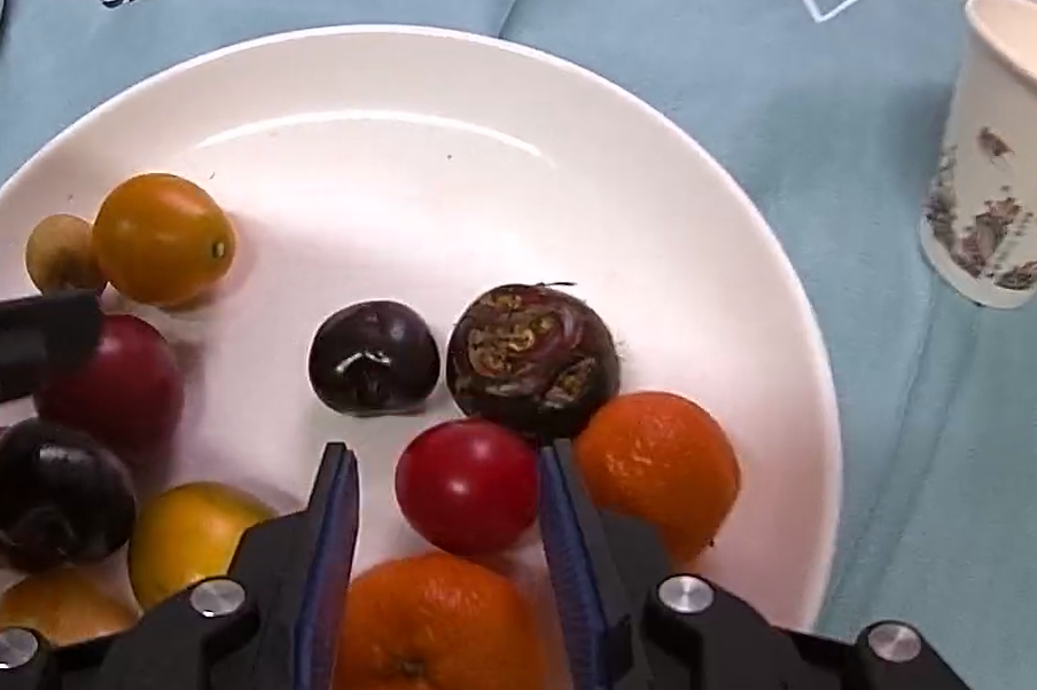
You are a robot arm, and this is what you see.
If this image were split down the middle into two tiles, which tile would lack the paper cup seen at (1036, 143), left or right?
(1) left (2) right
1
If the image were flipped left-to-right, on which side of the paper cup seen at (1036, 143) would the red tomato seen at (468, 485) be, right or left?
(1) left (2) right
2
Rejecting the object shown lower in the frame, which of the dark plum seen at (372, 358) or the red tomato seen at (468, 485) would be chosen?
(1) the dark plum (2) the red tomato
1
